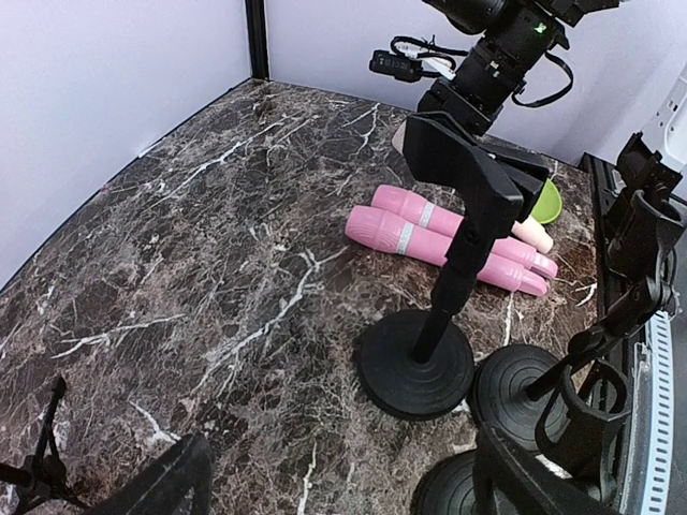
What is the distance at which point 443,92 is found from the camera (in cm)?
30.2

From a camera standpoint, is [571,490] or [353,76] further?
[353,76]

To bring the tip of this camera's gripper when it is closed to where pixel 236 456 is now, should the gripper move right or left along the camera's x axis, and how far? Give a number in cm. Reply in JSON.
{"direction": "left", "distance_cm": 8.4}

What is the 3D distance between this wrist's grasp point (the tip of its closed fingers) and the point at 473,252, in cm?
13.4

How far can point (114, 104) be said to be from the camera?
0.479 m

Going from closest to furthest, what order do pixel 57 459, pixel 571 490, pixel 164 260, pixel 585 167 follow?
pixel 571 490 < pixel 57 459 < pixel 164 260 < pixel 585 167

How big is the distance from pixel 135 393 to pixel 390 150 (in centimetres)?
46.9

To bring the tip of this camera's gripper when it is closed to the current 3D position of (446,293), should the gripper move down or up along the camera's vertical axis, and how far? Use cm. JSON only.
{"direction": "up", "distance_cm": 3.3}

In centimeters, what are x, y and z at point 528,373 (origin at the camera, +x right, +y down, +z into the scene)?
(17.9, 10.6, 29.7)

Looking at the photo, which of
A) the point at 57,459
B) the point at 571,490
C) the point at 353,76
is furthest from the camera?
the point at 353,76

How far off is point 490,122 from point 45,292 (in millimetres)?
537

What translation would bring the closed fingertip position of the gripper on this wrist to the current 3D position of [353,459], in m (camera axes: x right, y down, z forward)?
(0.013, 0.111, 0.181)

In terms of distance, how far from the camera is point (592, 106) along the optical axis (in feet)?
1.685

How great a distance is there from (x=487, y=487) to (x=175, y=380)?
30.6cm

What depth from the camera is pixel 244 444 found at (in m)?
0.279

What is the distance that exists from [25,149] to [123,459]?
1.369ft

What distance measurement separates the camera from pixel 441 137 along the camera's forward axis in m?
0.168

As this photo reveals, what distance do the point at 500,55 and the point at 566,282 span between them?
27.4 centimetres

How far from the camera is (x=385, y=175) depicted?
0.504 m

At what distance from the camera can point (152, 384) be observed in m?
0.307

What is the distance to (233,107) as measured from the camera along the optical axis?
0.638m

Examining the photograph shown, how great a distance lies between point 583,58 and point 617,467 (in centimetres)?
60.8

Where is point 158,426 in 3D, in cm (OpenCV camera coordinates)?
(-15.9, 15.1, 28.2)

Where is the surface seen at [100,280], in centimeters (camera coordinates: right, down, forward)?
(-28.2, 2.6, 38.2)

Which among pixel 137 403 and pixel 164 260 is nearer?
pixel 137 403

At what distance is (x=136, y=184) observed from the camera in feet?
1.622
